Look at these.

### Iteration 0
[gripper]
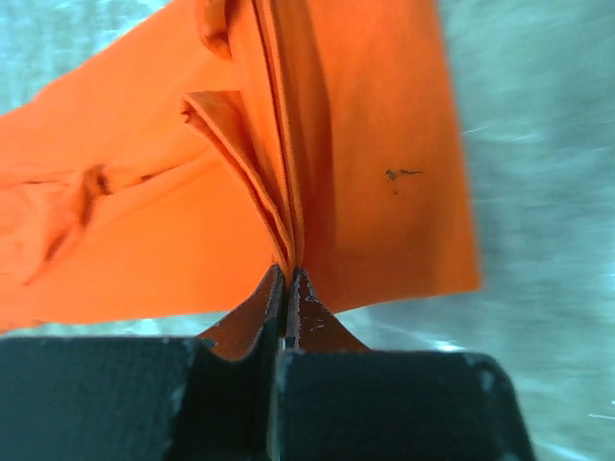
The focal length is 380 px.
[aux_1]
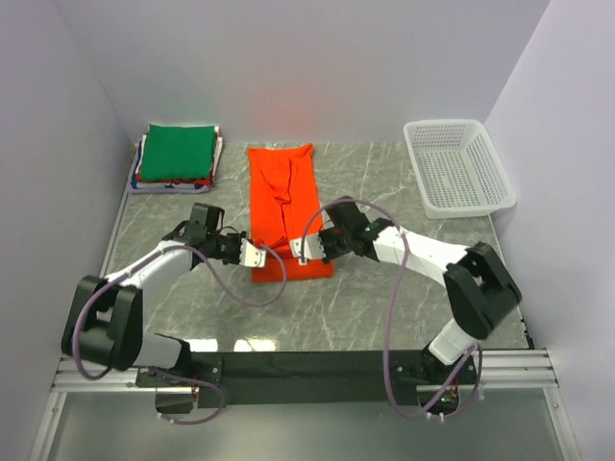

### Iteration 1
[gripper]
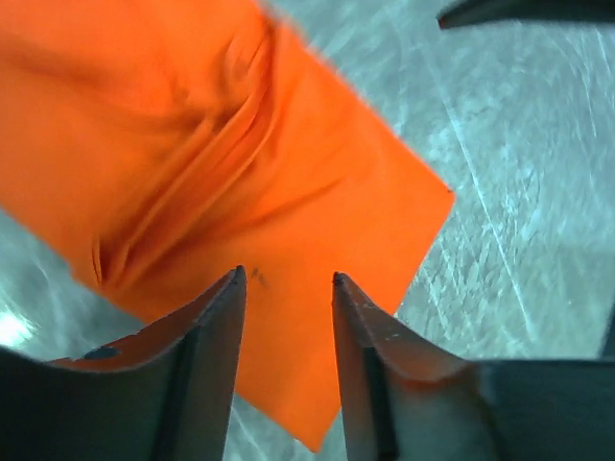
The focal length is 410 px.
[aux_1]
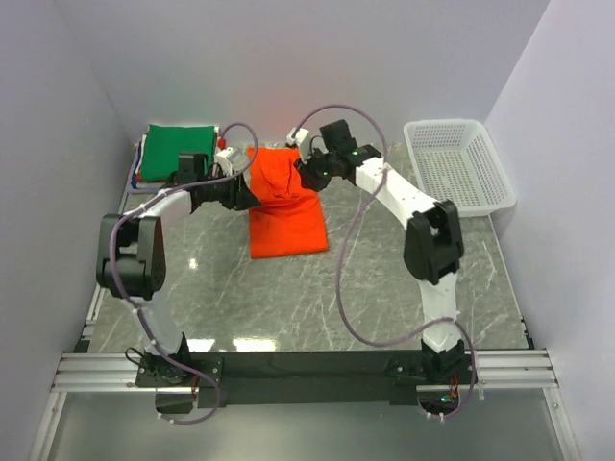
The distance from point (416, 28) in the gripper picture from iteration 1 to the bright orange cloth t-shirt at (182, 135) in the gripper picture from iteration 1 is 10.5 in.
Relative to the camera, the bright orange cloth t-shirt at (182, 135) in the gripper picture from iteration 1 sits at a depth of 8.8 in.
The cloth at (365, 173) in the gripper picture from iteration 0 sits 7.6 in from the camera.
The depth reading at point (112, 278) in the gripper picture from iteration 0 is 11.5 in.
